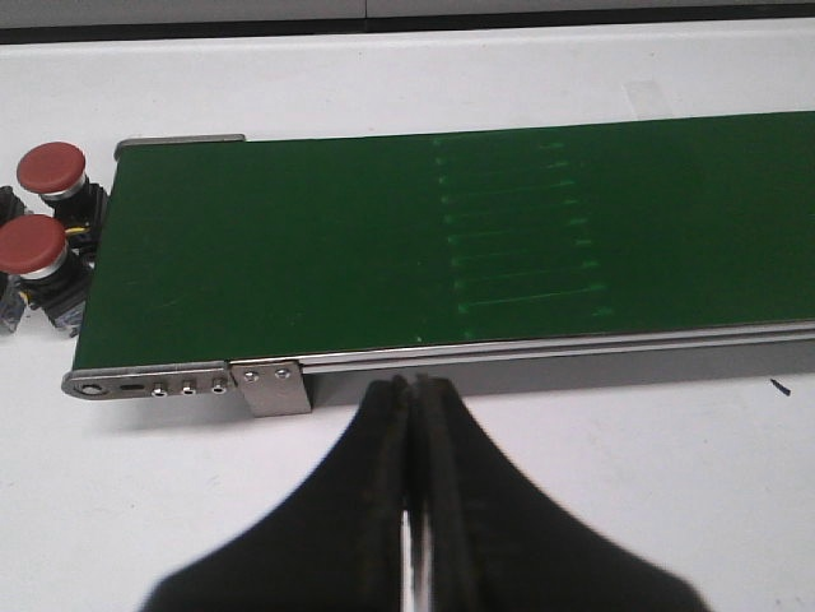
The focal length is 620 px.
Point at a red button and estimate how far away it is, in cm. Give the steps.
Pixel: (52, 166)
Endpoints: (18, 167), (84, 167)
Size in pixels = 84 - 18 = 66 px
Physical size ≈ 3.7 cm
Distance from the camera = focal length · physical size / size in pixels = 620 · 3.7 / 66 = 34.8 cm
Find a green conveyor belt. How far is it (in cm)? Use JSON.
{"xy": [296, 247], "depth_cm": 34.6}
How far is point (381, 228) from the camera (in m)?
0.354
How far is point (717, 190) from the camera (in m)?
0.370
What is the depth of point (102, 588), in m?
0.317
